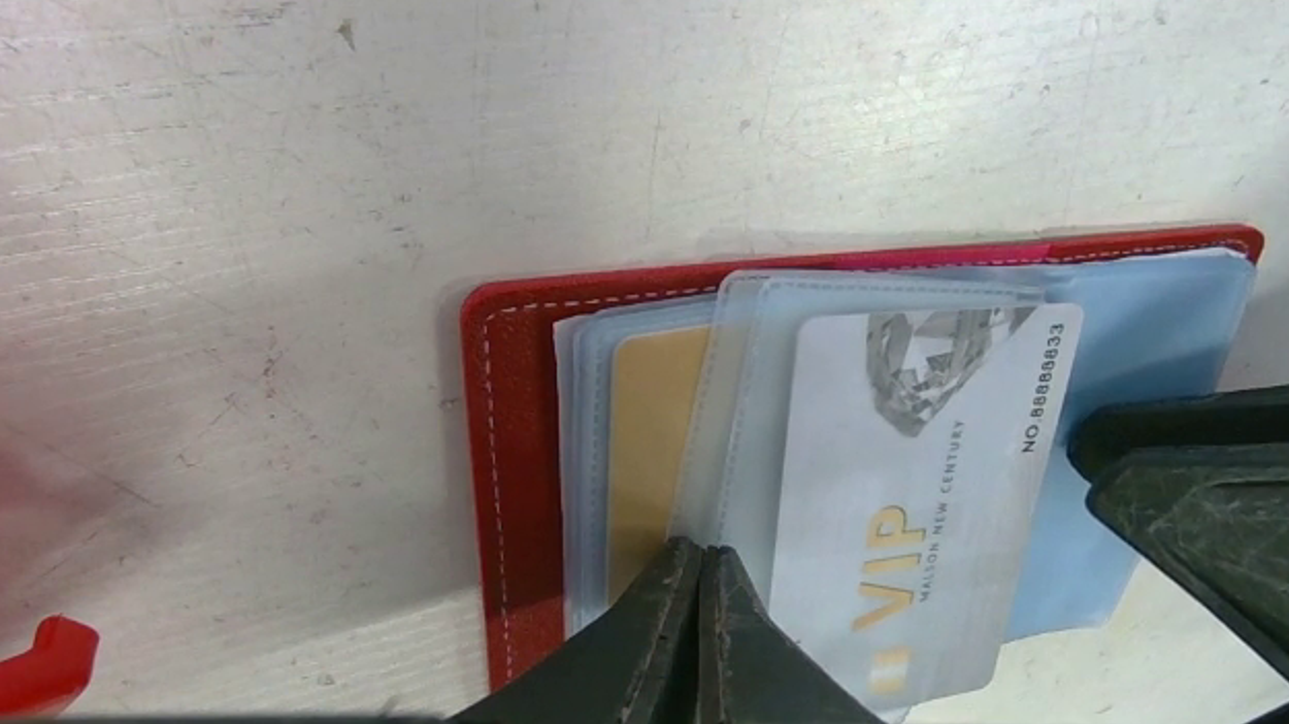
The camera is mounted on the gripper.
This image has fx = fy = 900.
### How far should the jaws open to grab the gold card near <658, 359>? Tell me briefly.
0.012m, roughly.

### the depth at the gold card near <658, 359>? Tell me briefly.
Looks like 0.134m.

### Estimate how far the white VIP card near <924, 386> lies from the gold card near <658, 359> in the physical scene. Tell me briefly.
It comes to 0.047m.

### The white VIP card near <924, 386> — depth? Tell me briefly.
I'd say 0.151m.

